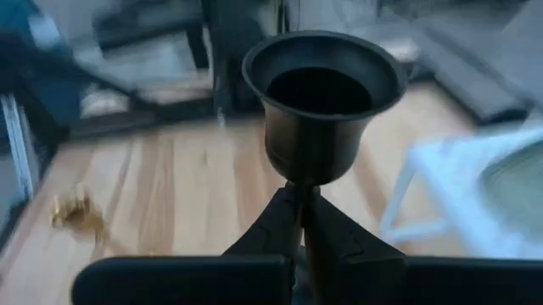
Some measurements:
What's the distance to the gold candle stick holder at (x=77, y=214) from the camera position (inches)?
approximately 8.3 in
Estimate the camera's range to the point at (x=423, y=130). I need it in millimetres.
approximately 449 mm
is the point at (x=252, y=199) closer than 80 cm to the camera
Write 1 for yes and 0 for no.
1
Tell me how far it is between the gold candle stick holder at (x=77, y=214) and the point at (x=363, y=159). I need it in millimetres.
approximately 356 mm
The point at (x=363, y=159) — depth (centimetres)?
approximately 41.8 cm
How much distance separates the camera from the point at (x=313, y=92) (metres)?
approximately 0.099 m
